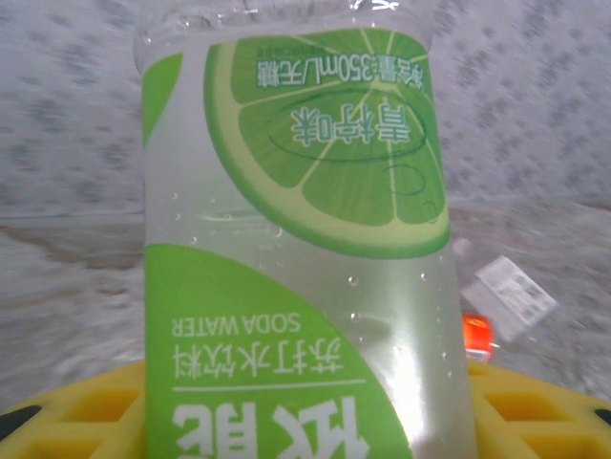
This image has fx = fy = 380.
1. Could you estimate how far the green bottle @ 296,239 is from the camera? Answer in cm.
The depth is 5.8 cm.
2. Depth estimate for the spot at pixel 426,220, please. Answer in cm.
I'd say 6.0 cm.
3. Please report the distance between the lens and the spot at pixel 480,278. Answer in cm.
Maybe 48.1 cm.
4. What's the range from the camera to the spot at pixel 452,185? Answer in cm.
Looks like 63.6 cm.
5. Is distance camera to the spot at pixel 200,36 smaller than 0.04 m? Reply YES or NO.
NO
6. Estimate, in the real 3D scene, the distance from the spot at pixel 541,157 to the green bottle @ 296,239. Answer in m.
Approximately 0.682 m.
